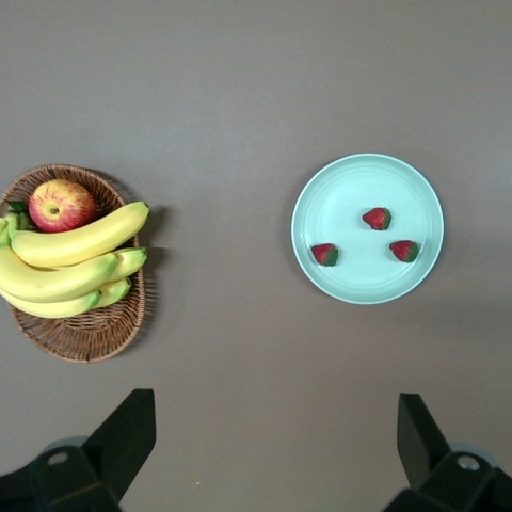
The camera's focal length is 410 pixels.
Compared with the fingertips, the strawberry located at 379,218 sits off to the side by 10.8 centimeters right.
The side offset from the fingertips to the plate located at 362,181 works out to 8.8 centimeters right.
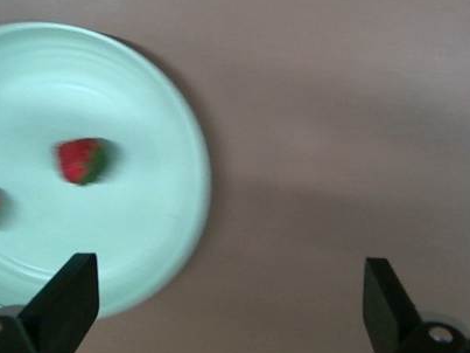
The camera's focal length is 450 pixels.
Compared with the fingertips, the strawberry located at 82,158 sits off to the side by 10.3 centimeters left.
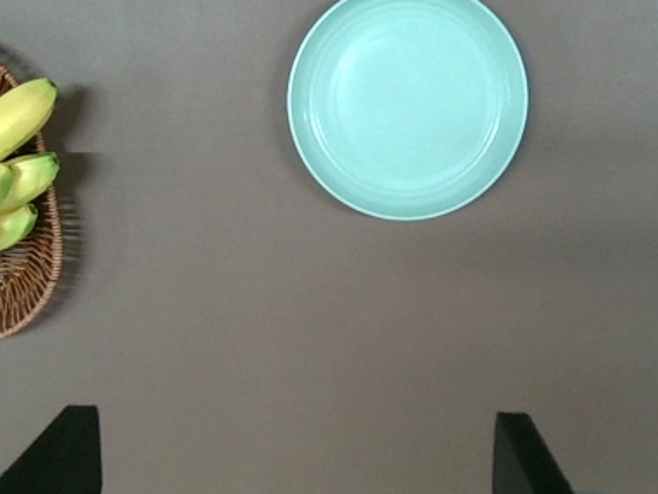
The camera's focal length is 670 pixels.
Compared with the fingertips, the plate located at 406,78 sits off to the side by 6.6 centimeters right.
